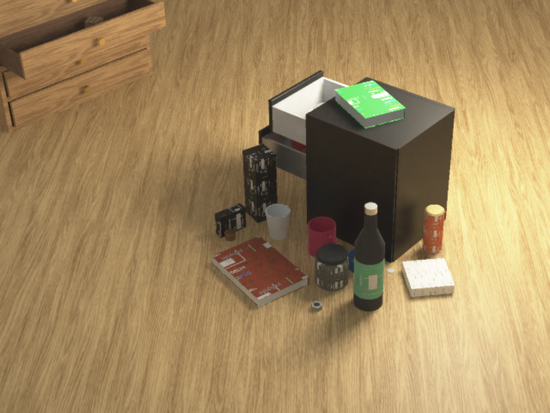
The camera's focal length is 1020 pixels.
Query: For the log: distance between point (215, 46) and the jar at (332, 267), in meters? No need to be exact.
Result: 1.5 metres
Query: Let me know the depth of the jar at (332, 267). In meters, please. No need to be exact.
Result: 2.6 metres
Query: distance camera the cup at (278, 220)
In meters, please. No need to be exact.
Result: 2.8 metres
